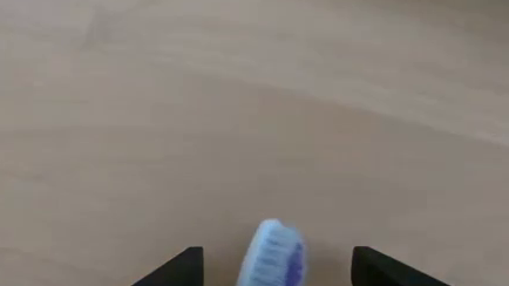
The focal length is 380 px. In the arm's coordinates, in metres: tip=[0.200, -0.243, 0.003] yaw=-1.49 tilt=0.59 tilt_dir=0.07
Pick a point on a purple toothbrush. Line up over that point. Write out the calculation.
Purple toothbrush: pixel (269, 274)
Where the gripper would land: (278, 259)
Gap right in the picture ≈ -0.002 m
Gap up in the picture ≈ -0.005 m
Picture right, in the arm's axes = (cos(yaw), sin(yaw)) = (cos(-1.49), sin(-1.49)) = (0.081, -0.997)
Picture up, in the arm's axes = (-sin(yaw), cos(yaw)) = (0.997, 0.081)
Move = gap right * picture right + gap up * picture up = -0.002 * (0.081, -0.997) + (-0.005) * (0.997, 0.081) = (-0.005, 0.002) m
Goal = tip + move = (0.200, -0.243) + (-0.005, 0.002) = (0.195, -0.241) m
Length of the move = sqrt((-0.005)^2 + 0.002^2) = 0.005 m
Already lined up (within 0.02 m)? 0.005 < 0.02, so yes
